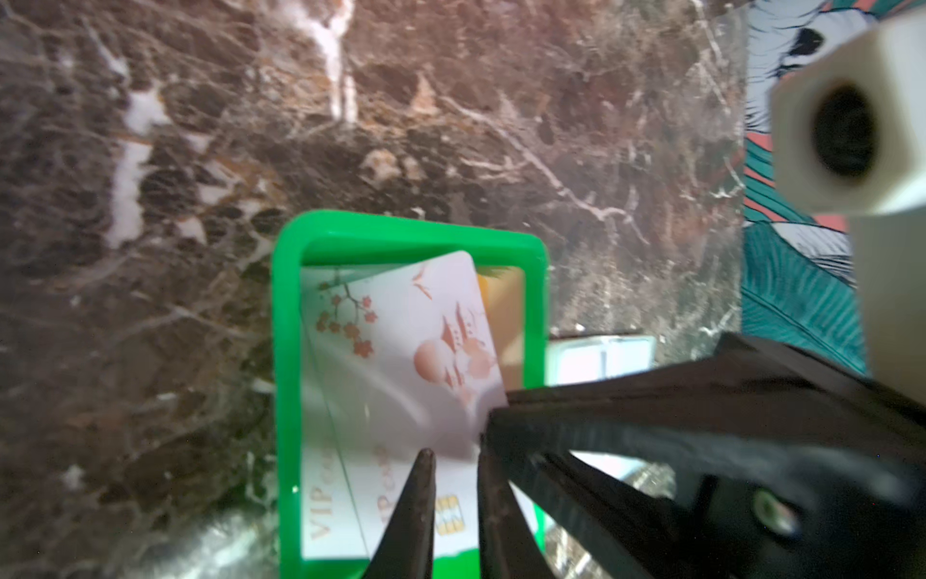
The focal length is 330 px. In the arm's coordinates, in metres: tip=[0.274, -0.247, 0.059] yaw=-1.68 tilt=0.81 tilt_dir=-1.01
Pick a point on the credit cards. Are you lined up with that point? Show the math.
Credit cards: at (326, 505)
Going straight down, the gripper lands at: (441, 461)
Error right in the picture ≈ -0.025 m
Error up in the picture ≈ -0.015 m
Picture right, in the arm's axes = (cos(yaw), sin(yaw)) = (cos(-1.68), sin(-1.68)) = (-0.109, -0.994)
Picture up, in the arm's axes = (-sin(yaw), cos(yaw)) = (0.994, -0.109)
Move = error right × picture right + error up × picture up = -0.025 × (-0.109, -0.994) + (-0.015) × (0.994, -0.109) = (-0.012, 0.026) m
Target = tip + move = (0.274, -0.247) + (-0.012, 0.026) = (0.262, -0.221) m
Length of the move = √((-0.012)² + 0.026²) = 0.029 m
Lined up (within 0.02 m)? 0.029 ≥ 0.02, so no
